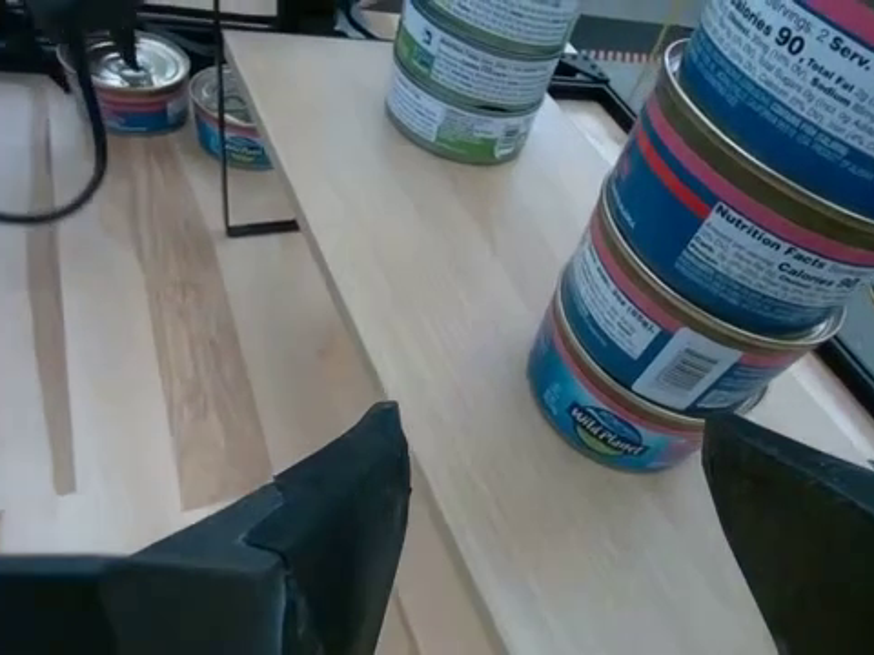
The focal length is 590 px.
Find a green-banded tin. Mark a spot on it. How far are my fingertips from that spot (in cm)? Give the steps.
Where the fingertips would meet: at (566, 432), depth ≈ 10.9 cm
Green-banded tin: at (470, 135), depth ≈ 30.6 cm
Forward = object depth - fingertip depth = 30.6 - 10.9 = 19.7 cm
Right of the fingertips ≈ -3.0 cm
Down from the fingertips ≈ -12.0 cm
Straight-line distance = sqrt(forward^2 + right^2 + down^2) = sqrt(19.7^2 + (-3.0)^2 + (-12.0)^2) = 23.3 cm
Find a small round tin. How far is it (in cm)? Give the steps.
Location: (640, 437)
Edge pixels: (534, 345), (674, 464)
Size in the image = sqrt((674 - 534)^2 + (464 - 345)^2) = 184 px
Actual size ≈ 6.7 cm
Distance from the camera = focal length * actual size / size in the image = 590 * 6.7 / 184 = 21.5 cm
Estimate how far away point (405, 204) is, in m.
0.28
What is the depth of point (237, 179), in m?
0.47
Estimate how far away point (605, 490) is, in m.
0.21
